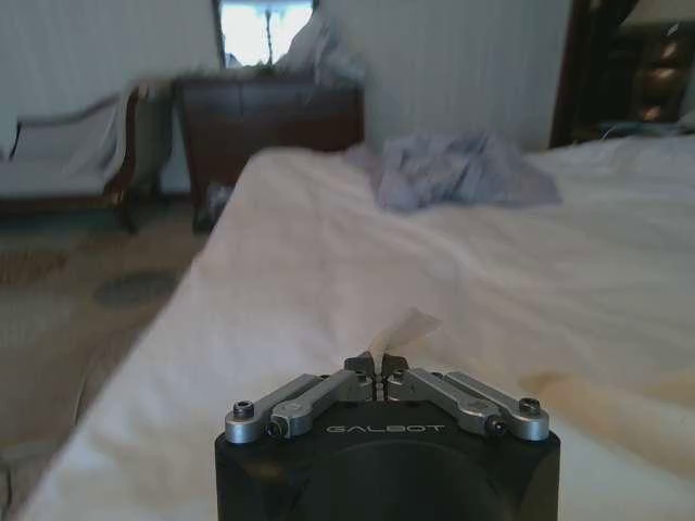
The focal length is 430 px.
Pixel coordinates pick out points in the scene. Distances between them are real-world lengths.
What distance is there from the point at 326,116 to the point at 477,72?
121.8cm

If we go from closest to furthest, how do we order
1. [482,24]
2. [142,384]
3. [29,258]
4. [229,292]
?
[142,384] → [229,292] → [29,258] → [482,24]

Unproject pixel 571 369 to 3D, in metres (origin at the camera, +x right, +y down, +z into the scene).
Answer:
(0.195, 0.090, 0.374)

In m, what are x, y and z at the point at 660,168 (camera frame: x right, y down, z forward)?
(0.777, -0.244, 1.059)

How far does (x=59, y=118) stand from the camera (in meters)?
2.809

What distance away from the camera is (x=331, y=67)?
2.490 meters

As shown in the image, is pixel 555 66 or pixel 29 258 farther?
pixel 555 66

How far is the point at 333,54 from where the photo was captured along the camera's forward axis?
2487mm

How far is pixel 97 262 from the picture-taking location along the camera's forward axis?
2181 millimetres

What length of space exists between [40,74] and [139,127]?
1.030 metres

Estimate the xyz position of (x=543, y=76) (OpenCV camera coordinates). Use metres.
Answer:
(1.406, -1.374, 3.075)

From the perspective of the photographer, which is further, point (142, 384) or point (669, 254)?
point (669, 254)

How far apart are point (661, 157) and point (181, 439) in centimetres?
127.7

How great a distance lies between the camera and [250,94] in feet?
8.286

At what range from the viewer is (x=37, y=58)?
2.702 metres

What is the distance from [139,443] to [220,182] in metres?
2.566

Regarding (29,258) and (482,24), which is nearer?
(29,258)

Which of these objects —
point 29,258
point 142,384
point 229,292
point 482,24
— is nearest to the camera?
point 142,384

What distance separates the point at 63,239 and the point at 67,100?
1.012 meters

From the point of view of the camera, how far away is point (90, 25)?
2.663m

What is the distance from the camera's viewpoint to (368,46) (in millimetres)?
2890

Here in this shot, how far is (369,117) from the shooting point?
10.092 feet

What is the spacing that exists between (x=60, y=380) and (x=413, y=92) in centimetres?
270.1
